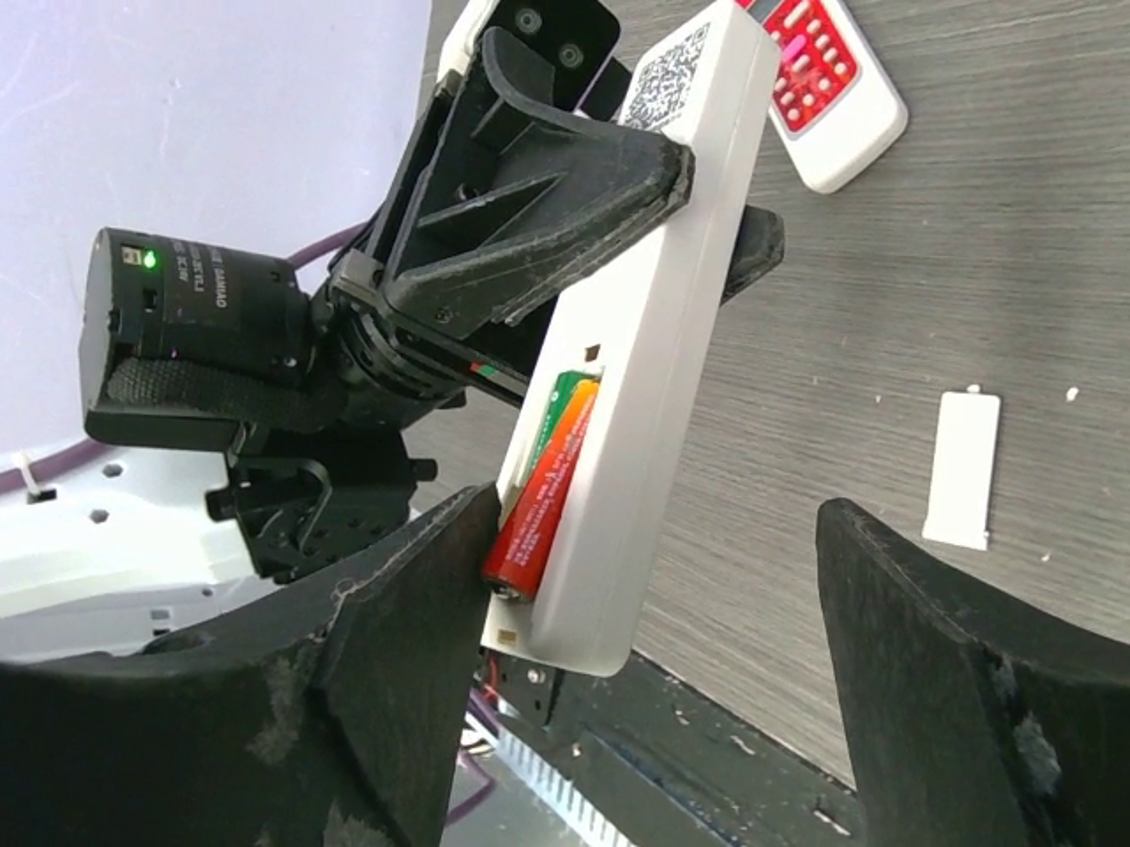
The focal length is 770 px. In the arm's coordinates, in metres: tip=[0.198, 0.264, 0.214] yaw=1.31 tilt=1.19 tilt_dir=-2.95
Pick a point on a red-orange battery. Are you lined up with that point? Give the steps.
Red-orange battery: pixel (527, 533)
Where the gripper would land, going straight down: (654, 512)
Gap right in the image ≈ -0.007 m
Gap up in the image ≈ -0.004 m
Image right, in the arm's axes = (cos(yaw), sin(yaw)) = (cos(1.31), sin(1.31)) = (0.258, 0.966)
Image up, in the arm's axes = (-sin(yaw), cos(yaw)) = (-0.966, 0.258)
Move = gap right · image right + gap up · image up = -0.007 · (0.258, 0.966) + (-0.004) · (-0.966, 0.258) = (0.002, -0.008) m
Target = tip + move = (0.198, 0.264) + (0.002, -0.008) = (0.200, 0.256) m
Length of the move = √(0.002² + (-0.008)²) = 0.008 m
Lined up (within 0.02 m)? 0.008 < 0.02, so yes
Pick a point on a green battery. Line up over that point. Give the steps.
Green battery: pixel (569, 378)
Where the gripper would land, going straight down: (654, 512)
Gap right in the image ≈ -0.015 m
Gap up in the image ≈ 0.027 m
Image right, in the arm's axes = (cos(yaw), sin(yaw)) = (cos(1.31), sin(1.31)) = (0.258, 0.966)
Image up, in the arm's axes = (-sin(yaw), cos(yaw)) = (-0.966, 0.258)
Move = gap right · image right + gap up · image up = -0.015 · (0.258, 0.966) + 0.027 · (-0.966, 0.258) = (-0.030, -0.008) m
Target = tip + move = (0.198, 0.264) + (-0.030, -0.008) = (0.168, 0.256) m
Length of the move = √((-0.030)² + (-0.008)²) = 0.031 m
Lined up before the move (within 0.02 m)? 0.031 ≥ 0.02, so no
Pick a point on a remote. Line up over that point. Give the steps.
Remote: pixel (839, 113)
Where the gripper would land, going straight down: (654, 512)
Gap right in the image ≈ -0.074 m, after correcting for the viewing angle (in raw pixels, the point is right of the landing spot)
Gap up in the image ≈ 0.177 m
Image right, in the arm's axes = (cos(yaw), sin(yaw)) = (cos(1.31), sin(1.31)) = (0.258, 0.966)
Image up, in the arm's axes = (-sin(yaw), cos(yaw)) = (-0.966, 0.258)
Move = gap right · image right + gap up · image up = -0.074 · (0.258, 0.966) + 0.177 · (-0.966, 0.258) = (-0.190, -0.026) m
Target = tip + move = (0.198, 0.264) + (-0.190, -0.026) = (0.008, 0.238) m
Length of the move = √((-0.190)² + (-0.026)²) = 0.192 m
Lined up before the move (within 0.02 m)? 0.192 ≥ 0.02, so no
